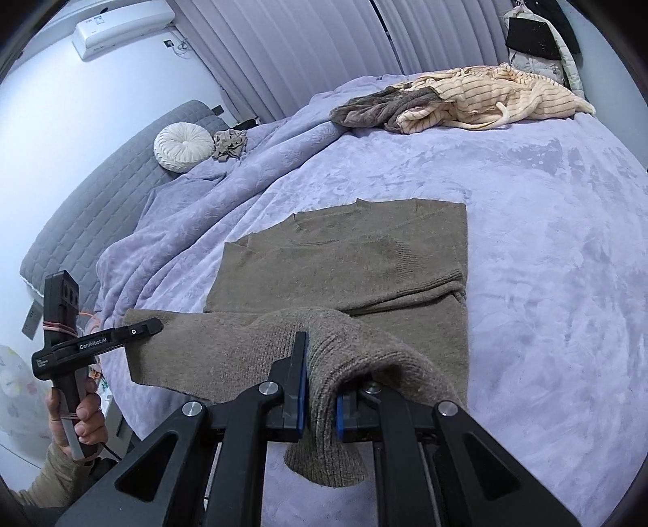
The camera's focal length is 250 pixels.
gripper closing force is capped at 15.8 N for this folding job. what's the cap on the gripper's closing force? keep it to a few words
15.8 N
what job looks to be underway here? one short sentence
someone seems to be folding a knit sweater on a bed using hand-held grippers.
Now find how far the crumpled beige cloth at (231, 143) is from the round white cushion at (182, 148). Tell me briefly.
They're about 11.7 inches apart.
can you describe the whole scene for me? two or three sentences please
a brownish-green knit garment lies partly folded on a bed with a pale lavender cover, and black gripper jaws are at one of its sleeves. a hand at the left holds another black gripper device. behind the bed there are closed grey-purple curtains, an air conditioner on the wall and some rumpled clothes.
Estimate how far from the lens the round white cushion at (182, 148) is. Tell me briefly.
43.2 inches, roughly.
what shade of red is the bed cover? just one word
lavender
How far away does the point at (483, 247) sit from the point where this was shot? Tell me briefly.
It's roughly 10.2 inches from the lens.
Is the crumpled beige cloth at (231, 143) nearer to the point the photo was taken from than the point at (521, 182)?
No
